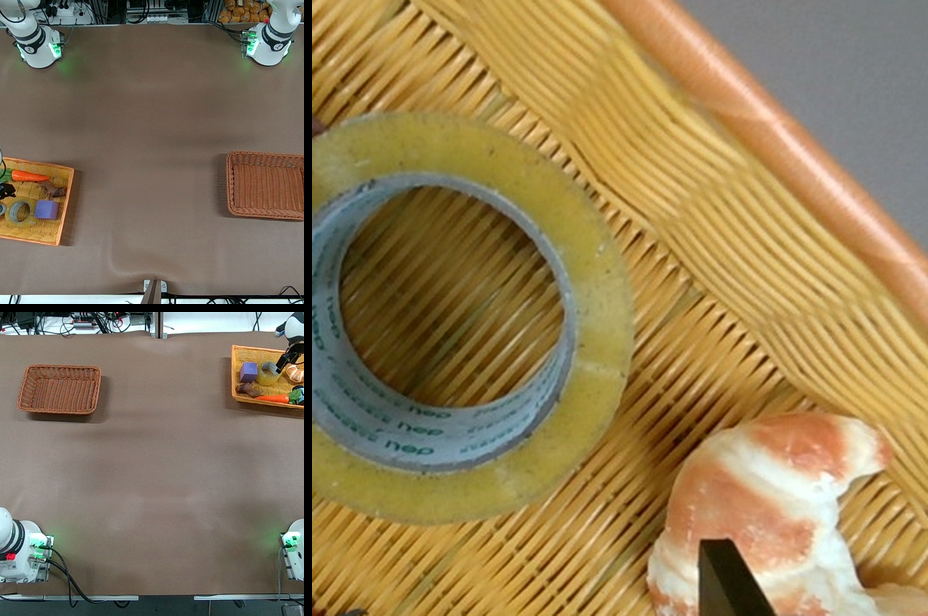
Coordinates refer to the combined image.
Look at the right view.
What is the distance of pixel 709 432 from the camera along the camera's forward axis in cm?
23.5

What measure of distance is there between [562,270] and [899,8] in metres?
0.144

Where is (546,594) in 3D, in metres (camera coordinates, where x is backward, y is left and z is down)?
(-0.239, 0.027, 0.102)

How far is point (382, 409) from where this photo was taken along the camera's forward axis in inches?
8.11

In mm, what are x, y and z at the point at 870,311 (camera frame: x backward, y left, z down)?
(-178, -63, 1)

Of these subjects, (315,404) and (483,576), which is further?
(483,576)

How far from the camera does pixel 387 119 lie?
16.3cm

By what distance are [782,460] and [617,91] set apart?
0.369 ft

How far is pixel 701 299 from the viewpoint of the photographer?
228mm

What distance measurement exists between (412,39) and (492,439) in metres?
0.126

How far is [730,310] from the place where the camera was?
22.7cm

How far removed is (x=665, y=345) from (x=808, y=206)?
8.3cm

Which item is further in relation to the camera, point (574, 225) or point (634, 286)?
point (634, 286)

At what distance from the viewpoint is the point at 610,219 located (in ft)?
0.730

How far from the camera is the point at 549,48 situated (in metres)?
0.175

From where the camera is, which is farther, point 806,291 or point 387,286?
point 387,286

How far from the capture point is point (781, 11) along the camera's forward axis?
0.724ft
